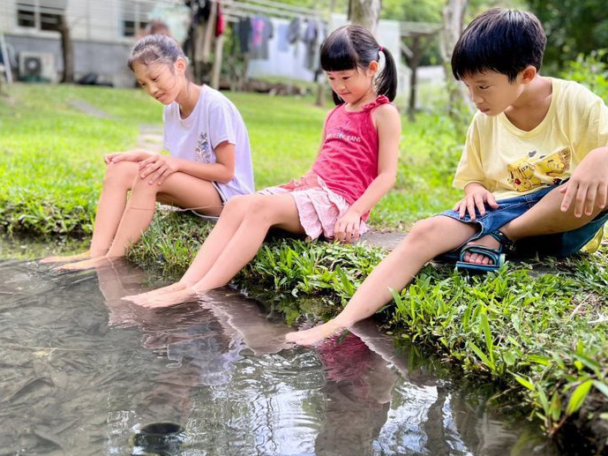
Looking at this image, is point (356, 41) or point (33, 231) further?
point (33, 231)

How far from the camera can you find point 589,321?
1992 mm

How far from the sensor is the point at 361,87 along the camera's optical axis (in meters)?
3.10

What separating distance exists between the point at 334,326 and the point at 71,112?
10.1 metres

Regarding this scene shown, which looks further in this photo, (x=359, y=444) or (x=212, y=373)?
(x=212, y=373)

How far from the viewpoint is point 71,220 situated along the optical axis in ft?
13.3

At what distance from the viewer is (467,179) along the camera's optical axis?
2792 mm

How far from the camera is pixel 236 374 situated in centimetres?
209

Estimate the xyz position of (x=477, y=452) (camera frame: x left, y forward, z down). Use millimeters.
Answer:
(-429, 1662, 556)

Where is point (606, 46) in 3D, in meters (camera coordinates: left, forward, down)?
(-7.93, 17.69, -4.77)

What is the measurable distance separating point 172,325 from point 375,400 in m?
0.91

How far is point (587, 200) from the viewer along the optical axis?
2221 mm

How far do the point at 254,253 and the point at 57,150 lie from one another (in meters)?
4.07

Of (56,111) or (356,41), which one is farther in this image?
(56,111)

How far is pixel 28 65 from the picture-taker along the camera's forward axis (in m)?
16.4

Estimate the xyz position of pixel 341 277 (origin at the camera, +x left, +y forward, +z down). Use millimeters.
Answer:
(-154, 2791, 206)

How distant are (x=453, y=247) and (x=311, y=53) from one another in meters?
15.5

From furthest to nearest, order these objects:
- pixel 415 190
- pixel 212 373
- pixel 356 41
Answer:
pixel 415 190
pixel 356 41
pixel 212 373

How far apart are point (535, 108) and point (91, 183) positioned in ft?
10.8

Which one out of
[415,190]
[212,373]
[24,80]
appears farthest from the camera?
[24,80]

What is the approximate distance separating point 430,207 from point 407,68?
18.3 meters

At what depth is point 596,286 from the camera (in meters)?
2.41

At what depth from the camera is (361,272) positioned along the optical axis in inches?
112
